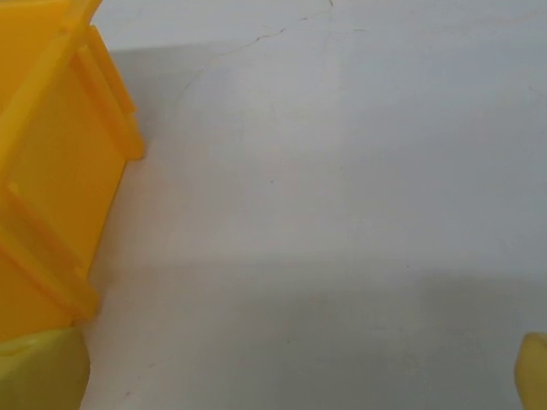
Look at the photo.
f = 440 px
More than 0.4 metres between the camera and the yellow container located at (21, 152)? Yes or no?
no
